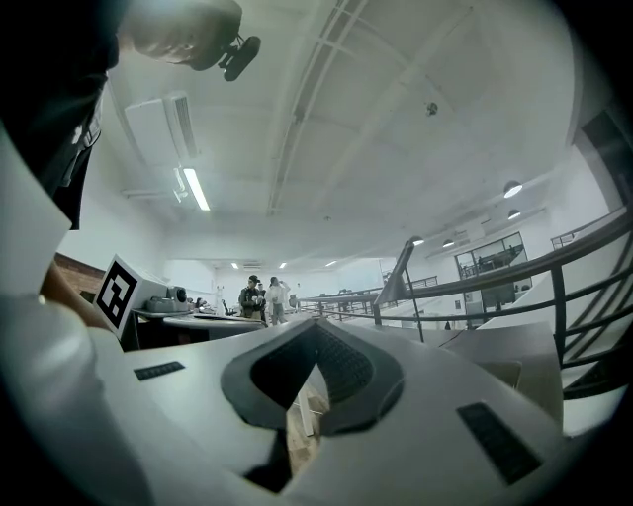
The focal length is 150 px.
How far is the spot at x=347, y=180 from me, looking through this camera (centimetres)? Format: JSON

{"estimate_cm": 343.0}

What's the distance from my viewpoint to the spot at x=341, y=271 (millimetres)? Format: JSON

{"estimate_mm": 5842}

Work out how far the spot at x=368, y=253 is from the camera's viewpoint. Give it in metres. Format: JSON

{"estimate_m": 4.947}

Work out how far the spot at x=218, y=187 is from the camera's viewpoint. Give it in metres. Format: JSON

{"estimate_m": 2.808}

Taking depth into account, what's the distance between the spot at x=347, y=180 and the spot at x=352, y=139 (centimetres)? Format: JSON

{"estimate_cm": 109.2}

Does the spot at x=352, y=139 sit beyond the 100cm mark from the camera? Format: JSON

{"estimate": true}

